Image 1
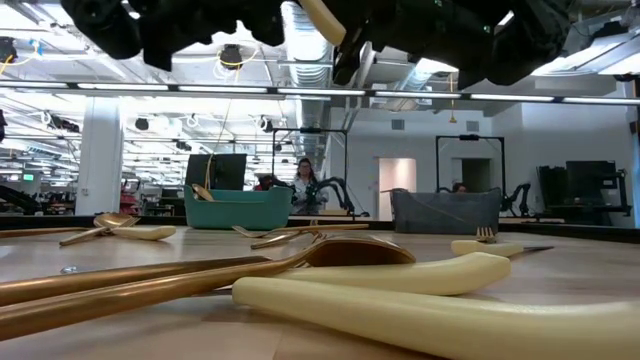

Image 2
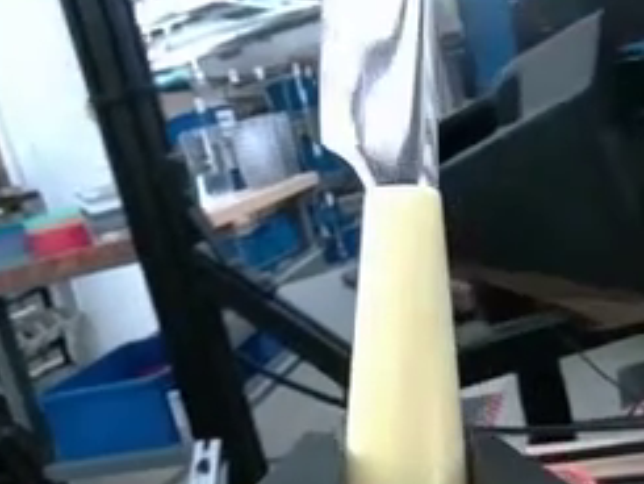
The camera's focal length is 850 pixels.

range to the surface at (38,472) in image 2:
0.7m
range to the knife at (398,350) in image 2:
0.1m
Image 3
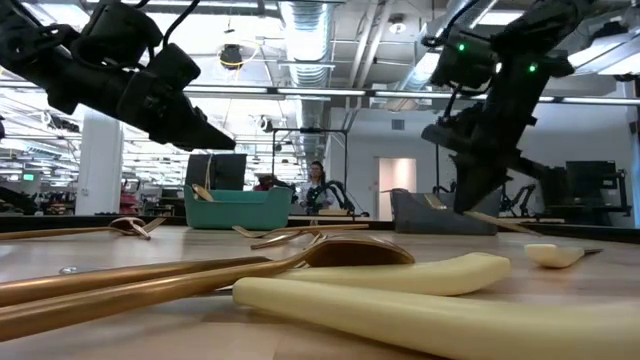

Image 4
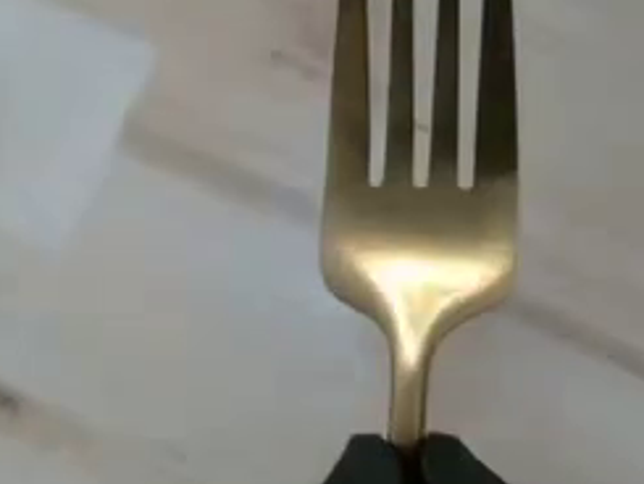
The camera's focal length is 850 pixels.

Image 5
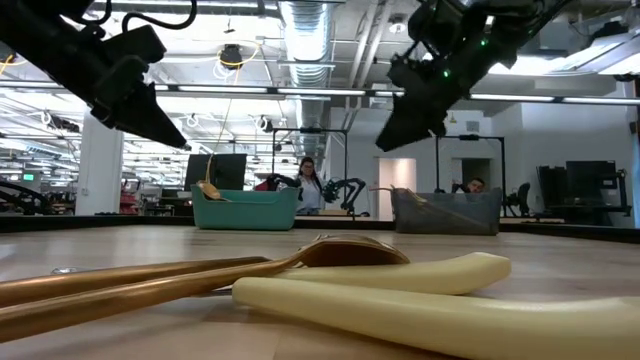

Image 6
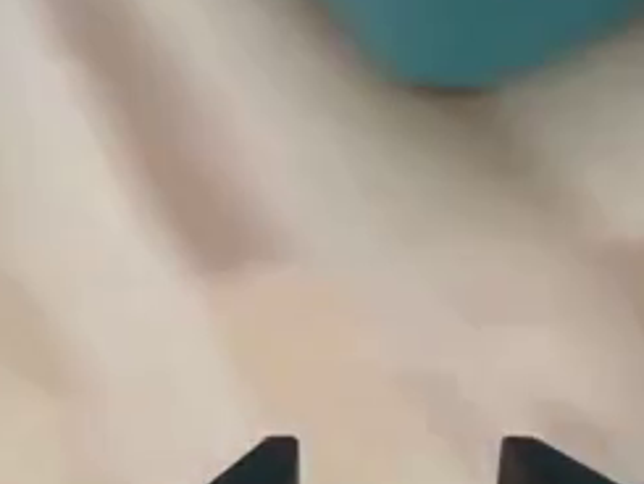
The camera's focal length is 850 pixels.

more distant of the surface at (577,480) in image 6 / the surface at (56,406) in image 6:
the surface at (56,406) in image 6
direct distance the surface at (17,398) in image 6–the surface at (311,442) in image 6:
0.1m
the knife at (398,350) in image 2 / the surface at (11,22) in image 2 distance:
4.5m
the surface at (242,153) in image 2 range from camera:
2.7m
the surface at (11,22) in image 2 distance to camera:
4.2m
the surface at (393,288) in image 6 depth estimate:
0.3m
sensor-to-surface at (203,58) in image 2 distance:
4.5m
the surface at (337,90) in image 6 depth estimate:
0.3m
